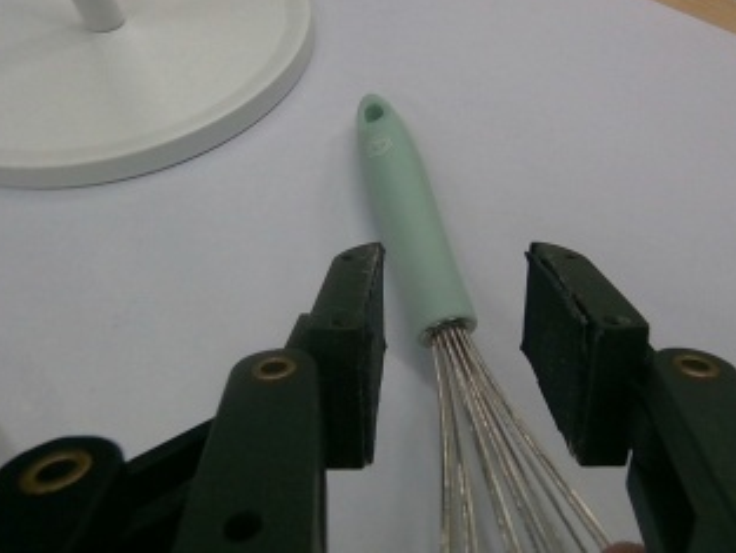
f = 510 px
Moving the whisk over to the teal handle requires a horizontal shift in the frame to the left.
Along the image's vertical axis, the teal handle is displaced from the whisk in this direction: up.
